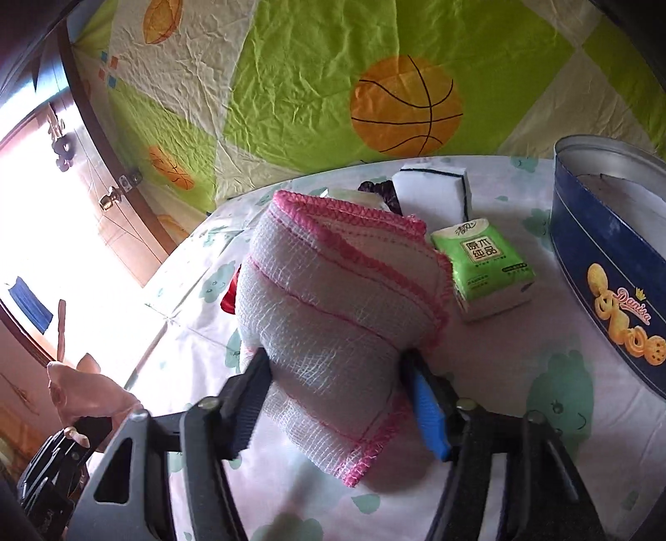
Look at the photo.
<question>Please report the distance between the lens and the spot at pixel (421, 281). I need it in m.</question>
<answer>0.114 meters or so.</answer>
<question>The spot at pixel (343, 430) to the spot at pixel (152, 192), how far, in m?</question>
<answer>Straight line: 0.880 meters.</answer>
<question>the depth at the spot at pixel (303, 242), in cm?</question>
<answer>Estimated at 10.6 centimeters.</answer>
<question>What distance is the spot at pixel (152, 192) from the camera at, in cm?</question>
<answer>63.0 centimeters from the camera.</answer>
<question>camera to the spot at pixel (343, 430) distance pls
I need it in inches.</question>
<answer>About 3.9 inches.</answer>
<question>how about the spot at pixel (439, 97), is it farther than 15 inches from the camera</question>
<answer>No.</answer>
